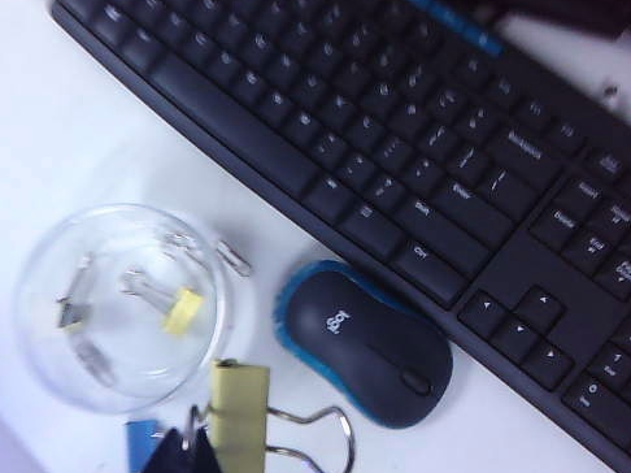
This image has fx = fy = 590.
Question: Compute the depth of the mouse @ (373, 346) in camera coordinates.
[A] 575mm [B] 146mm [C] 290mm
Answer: C

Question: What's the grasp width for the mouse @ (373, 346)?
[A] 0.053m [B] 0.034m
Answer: A

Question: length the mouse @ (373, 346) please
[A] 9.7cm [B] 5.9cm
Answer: A

